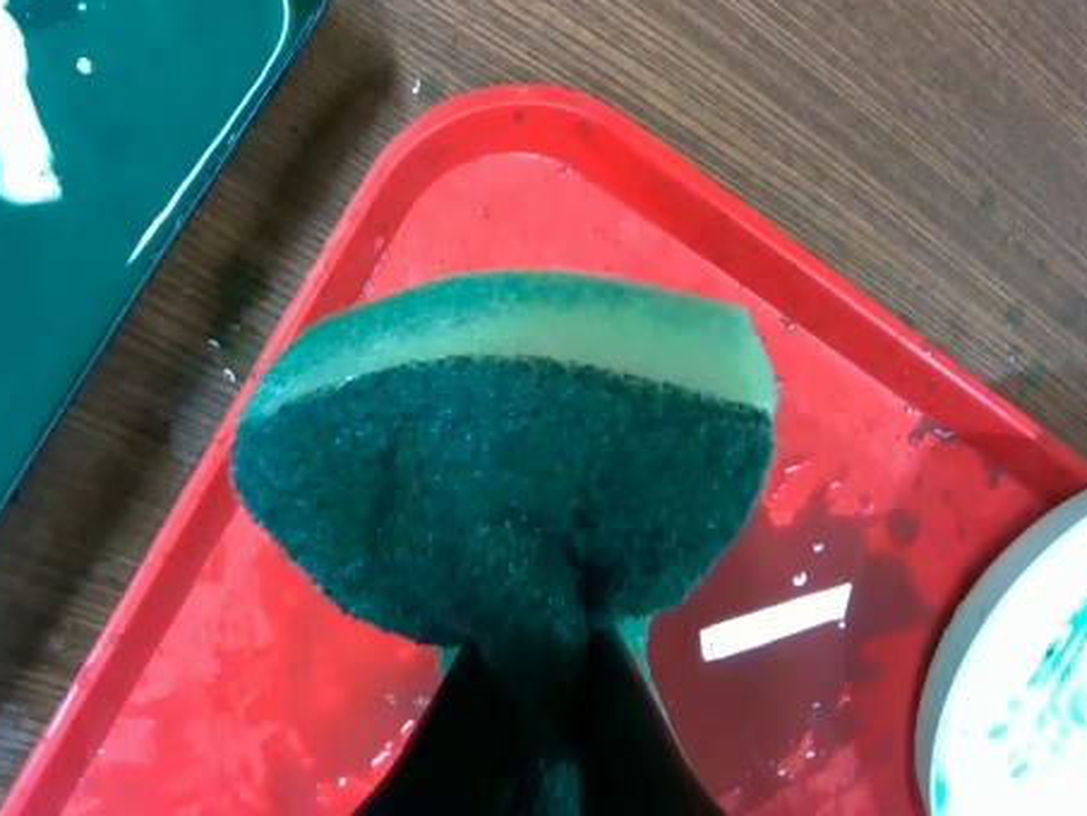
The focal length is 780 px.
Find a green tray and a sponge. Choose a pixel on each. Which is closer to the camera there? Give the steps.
Green tray: pixel (27, 92), depth ≈ 17.6 cm
Sponge: pixel (502, 447), depth ≈ 7.5 cm
Depths: 7.5 < 17.6
Answer: sponge
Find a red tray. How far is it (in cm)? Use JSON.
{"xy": [245, 699], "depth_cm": 21.0}
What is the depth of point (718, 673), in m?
0.250
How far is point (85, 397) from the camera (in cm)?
19.0
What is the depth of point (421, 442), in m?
0.075
